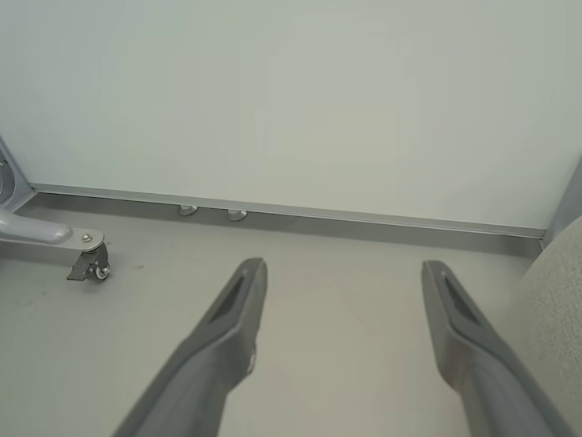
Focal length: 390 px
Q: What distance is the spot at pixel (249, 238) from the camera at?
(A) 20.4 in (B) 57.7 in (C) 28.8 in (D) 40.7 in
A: (C)
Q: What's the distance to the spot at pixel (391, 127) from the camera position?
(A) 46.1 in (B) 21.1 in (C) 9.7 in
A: (B)
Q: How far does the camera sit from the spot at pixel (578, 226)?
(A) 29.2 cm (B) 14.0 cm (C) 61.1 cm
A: (A)
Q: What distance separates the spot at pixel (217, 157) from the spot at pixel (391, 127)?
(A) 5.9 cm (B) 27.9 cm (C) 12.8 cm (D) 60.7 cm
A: (B)
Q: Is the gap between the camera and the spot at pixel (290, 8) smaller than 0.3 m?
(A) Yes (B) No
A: (B)
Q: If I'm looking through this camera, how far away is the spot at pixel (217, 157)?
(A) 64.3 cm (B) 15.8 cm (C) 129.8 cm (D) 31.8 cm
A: (A)
